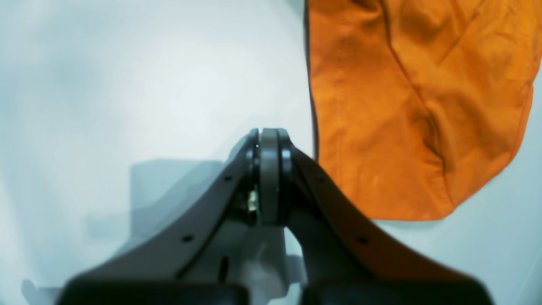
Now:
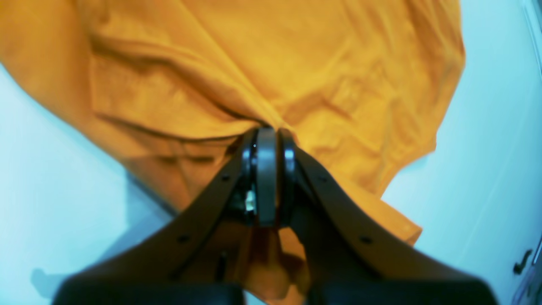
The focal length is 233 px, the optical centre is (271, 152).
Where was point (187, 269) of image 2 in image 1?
on the gripper
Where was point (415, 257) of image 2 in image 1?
on the gripper
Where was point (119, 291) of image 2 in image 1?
on the gripper
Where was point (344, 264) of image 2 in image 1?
on the gripper
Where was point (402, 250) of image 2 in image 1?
on the gripper
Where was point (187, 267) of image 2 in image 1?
on the gripper
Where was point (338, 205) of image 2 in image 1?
on the gripper
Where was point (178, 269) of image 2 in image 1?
on the gripper
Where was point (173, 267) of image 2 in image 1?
on the gripper
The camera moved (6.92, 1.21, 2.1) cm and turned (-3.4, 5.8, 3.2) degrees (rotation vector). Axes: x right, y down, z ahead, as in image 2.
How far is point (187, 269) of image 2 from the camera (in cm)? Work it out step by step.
Same point in image 1: it moves with the camera, so can't triangulate
Estimated depth ≈ 5.1 cm
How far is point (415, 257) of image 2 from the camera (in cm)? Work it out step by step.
Same point in image 1: it moves with the camera, so can't triangulate
Estimated depth ≈ 5.2 cm
